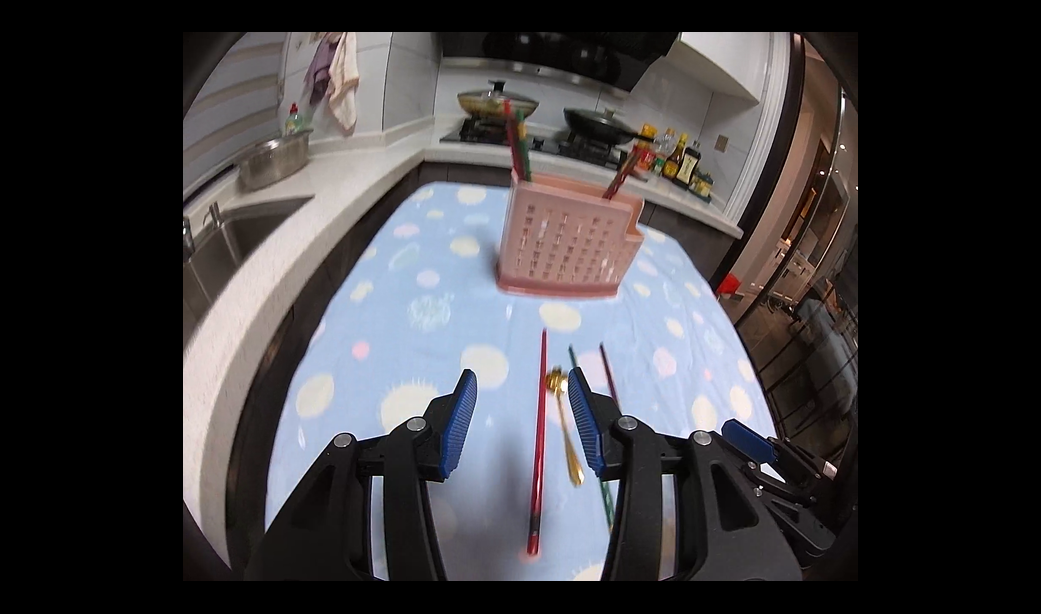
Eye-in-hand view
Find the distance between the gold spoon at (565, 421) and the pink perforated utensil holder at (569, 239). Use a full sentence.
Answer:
The distance separating the gold spoon at (565, 421) and the pink perforated utensil holder at (569, 239) is roughly 0.198m.
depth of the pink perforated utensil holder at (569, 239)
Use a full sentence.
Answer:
The distance from the camera to the pink perforated utensil holder at (569, 239) is 0.291m.
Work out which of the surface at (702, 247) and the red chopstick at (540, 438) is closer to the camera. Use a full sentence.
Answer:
Looking at the surface at (702, 247) and the red chopstick at (540, 438), what sits nearer the lens is the red chopstick at (540, 438).
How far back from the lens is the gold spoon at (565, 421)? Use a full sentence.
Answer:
The camera sees the gold spoon at (565, 421) at a depth of 0.231m.
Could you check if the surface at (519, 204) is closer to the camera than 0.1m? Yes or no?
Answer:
no
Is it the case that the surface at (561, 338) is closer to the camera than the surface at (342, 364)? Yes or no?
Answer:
no
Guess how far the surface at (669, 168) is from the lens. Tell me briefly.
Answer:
The camera is separated from the surface at (669, 168) by 1.009m.
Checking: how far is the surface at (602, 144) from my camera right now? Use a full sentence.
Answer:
The range from the camera to the surface at (602, 144) is 0.874m.
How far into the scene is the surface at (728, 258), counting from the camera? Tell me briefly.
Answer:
The surface at (728, 258) lies at roughly 0.950m from the camera.
